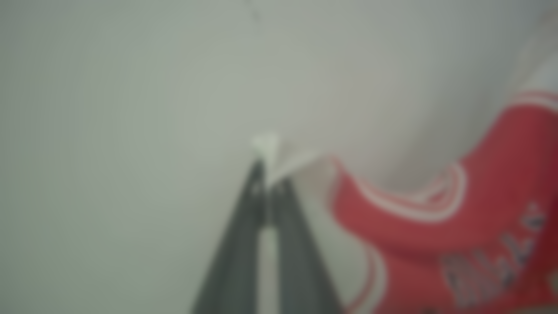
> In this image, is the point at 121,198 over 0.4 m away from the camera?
No
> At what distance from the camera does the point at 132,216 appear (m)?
0.277 m
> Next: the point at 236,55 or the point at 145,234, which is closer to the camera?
The point at 145,234
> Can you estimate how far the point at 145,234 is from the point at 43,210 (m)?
0.128 m
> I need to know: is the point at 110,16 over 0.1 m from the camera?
Yes
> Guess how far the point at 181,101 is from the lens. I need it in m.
0.305 m
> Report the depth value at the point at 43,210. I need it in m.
0.252 m
